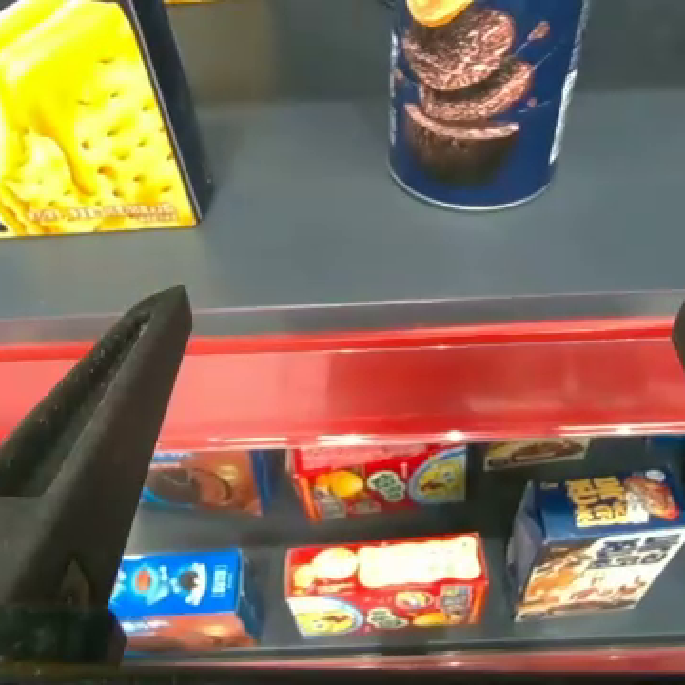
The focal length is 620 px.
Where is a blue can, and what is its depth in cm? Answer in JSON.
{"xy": [486, 54], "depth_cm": 19.7}
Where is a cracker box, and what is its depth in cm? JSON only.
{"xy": [396, 583], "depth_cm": 41.6}
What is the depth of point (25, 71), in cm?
19.5
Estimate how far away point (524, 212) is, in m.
0.24
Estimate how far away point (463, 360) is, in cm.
21.2
